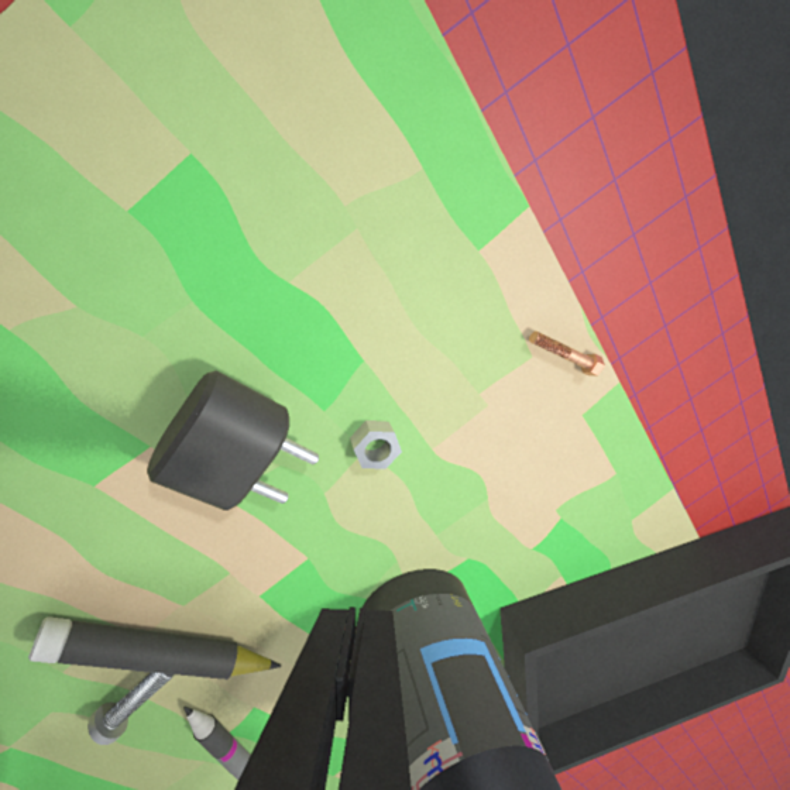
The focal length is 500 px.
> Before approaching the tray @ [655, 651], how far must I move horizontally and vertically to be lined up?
Move 166 mm to the right and 155 mm down to align with the tray.
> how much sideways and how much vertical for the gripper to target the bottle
Shift it 29 mm to the right and 72 mm down.
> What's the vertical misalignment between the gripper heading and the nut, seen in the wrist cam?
Jog 8 mm up.
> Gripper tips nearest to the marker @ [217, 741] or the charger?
The charger is closer.
